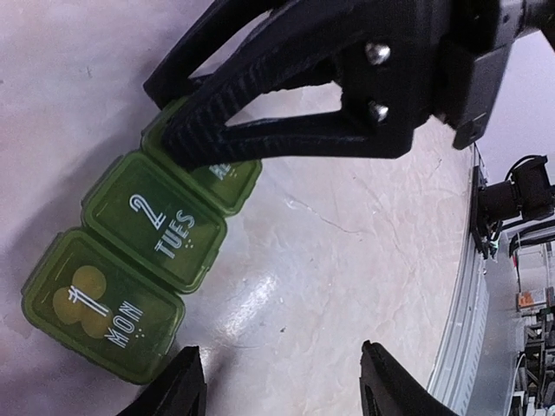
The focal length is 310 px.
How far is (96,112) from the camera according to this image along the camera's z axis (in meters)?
0.098

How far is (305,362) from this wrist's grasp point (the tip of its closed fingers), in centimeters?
4.7

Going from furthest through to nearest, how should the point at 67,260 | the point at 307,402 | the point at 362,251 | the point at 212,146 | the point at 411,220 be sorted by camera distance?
1. the point at 411,220
2. the point at 362,251
3. the point at 307,402
4. the point at 212,146
5. the point at 67,260

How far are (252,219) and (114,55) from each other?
0.096m

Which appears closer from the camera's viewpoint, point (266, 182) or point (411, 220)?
point (266, 182)

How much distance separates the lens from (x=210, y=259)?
9.0 cm

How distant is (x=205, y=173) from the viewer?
95 millimetres

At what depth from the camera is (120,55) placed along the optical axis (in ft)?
0.356

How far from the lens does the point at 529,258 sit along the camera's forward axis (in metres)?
0.659

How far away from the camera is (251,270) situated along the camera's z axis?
128 mm

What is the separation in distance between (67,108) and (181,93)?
0.148 ft

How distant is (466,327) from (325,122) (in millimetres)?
326

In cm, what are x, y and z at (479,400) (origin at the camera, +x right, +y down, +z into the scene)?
(27.2, 26.0, 29.4)

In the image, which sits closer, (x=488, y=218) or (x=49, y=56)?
(x=49, y=56)

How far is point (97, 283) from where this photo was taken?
67 millimetres

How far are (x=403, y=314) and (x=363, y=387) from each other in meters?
0.131

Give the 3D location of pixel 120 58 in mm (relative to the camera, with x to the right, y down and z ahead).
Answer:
(-68, -64, 108)

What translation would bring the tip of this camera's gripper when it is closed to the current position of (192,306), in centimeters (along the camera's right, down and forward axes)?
(-3.3, -1.4, 1.3)

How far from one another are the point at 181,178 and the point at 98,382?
73 millimetres

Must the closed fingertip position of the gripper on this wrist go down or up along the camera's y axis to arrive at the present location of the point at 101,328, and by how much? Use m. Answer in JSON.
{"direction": "up", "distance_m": 0.020}

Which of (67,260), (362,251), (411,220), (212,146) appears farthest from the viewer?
(411,220)

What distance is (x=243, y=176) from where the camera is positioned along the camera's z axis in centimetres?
10.4

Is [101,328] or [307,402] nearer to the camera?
[101,328]

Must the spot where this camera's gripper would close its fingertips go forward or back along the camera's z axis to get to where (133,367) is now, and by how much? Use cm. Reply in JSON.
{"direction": "back", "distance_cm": 2.6}

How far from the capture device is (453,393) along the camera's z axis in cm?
23.9

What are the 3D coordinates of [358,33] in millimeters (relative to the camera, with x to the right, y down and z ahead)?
(19, -41, 62)

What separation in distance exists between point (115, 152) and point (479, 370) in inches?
17.59
